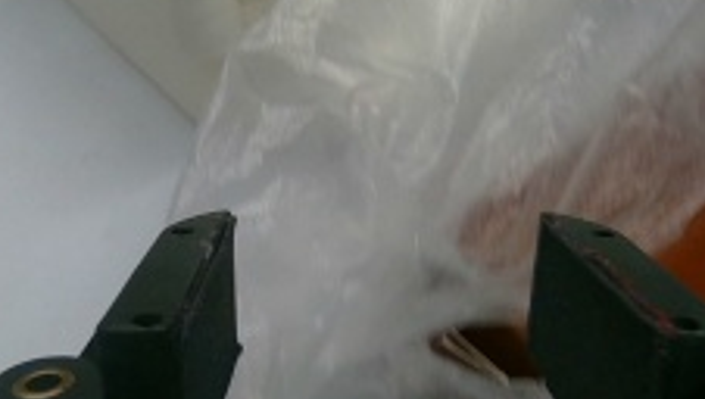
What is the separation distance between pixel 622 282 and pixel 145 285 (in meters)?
0.058

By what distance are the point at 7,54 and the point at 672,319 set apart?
27.3 centimetres

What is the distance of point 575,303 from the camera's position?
9.0cm

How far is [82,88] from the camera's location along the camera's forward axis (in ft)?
0.845

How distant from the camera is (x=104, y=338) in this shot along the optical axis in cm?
7.0

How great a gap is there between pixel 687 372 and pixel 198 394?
0.054m

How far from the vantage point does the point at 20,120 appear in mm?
248

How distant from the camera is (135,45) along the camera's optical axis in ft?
0.795

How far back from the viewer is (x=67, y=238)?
21.5 cm

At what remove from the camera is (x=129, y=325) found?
0.234ft

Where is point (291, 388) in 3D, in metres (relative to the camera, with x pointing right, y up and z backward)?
(-0.016, -0.049, -0.173)

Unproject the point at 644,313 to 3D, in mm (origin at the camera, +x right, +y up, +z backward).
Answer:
(32, -13, -76)

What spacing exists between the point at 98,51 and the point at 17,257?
0.099m

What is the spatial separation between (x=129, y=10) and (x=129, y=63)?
0.048 m

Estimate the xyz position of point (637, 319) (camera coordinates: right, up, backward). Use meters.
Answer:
(0.031, -0.013, -0.076)

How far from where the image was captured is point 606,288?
0.272ft

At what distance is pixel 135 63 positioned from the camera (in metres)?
0.260
